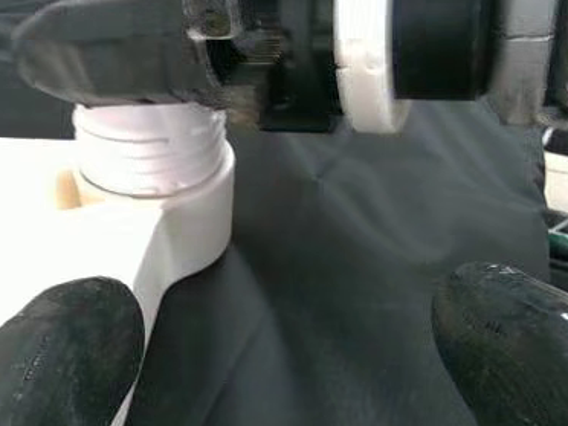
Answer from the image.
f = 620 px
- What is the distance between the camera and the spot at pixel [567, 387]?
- 6.8 cm
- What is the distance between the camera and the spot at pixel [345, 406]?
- 21.5 cm
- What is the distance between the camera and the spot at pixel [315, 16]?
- 14.4 cm
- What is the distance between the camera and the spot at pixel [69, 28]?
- 17.2 cm
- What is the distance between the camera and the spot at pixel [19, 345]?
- 7.1 cm
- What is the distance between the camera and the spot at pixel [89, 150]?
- 21.5 cm
